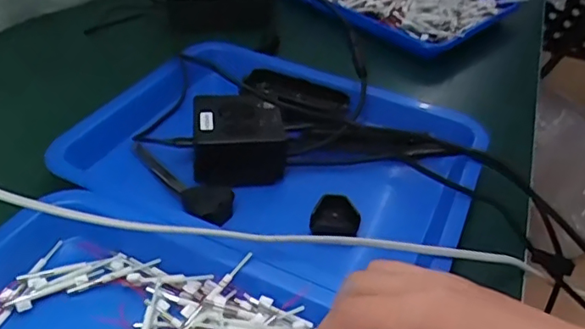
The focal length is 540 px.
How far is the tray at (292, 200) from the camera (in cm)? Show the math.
Opposite edges: (49, 144), (451, 267)
Actual size ≈ 36.8 cm
Apparent size = √((451 − 49)² + (267 − 144)²) = 420 px
Depth = focal length × actual size ÷ apparent size = 540 × 36.8 ÷ 420 = 47.3 cm
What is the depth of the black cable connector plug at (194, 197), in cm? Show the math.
Opposite edges: (132, 148), (234, 199)
Actual size ≈ 9.5 cm
Apparent size = √((234 − 132)² + (199 − 148)²) = 114 px
Depth = focal length × actual size ÷ apparent size = 540 × 9.5 ÷ 114 = 45.0 cm
